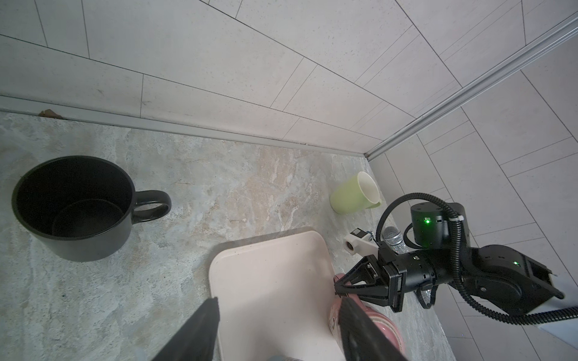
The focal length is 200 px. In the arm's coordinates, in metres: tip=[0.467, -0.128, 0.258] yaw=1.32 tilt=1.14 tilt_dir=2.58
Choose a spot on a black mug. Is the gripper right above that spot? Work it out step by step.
Black mug: at (77, 199)
Going straight down, the gripper lands at: (177, 321)
Error right in the picture ≈ -0.148 m
Error up in the picture ≈ 0.114 m
Picture right, in the arm's axes = (cos(yaw), sin(yaw)) = (cos(1.32), sin(1.32)) = (0.248, 0.969)
Picture up, in the arm's axes = (-sin(yaw), cos(yaw)) = (-0.969, 0.248)
Move = error right × picture right + error up × picture up = -0.148 × (0.248, 0.969) + 0.114 × (-0.969, 0.248) = (-0.147, -0.115) m
New position = tip + move = (0.467, -0.128) + (-0.147, -0.115) = (0.320, -0.243) m
Length of the move = √((-0.147)² + (-0.115)²) = 0.187 m
Lined up (within 0.02 m)? 0.187 ≥ 0.02, so no
